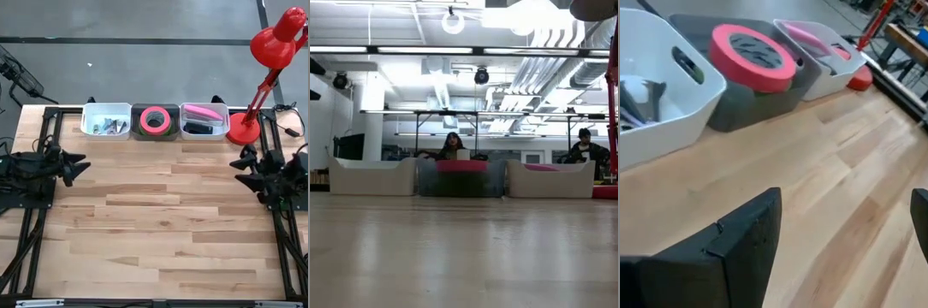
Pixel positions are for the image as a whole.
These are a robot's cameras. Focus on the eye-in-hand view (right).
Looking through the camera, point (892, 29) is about 63 inches away.
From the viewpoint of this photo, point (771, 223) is 4 inches away.
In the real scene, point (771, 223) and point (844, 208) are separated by 12 inches, point to point.
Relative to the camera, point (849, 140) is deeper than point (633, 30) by 6 inches.
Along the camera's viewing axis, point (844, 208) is 14 inches out.
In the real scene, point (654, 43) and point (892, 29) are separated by 65 inches, point to point.
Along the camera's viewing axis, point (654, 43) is 14 inches out.
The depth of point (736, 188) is 13 inches.
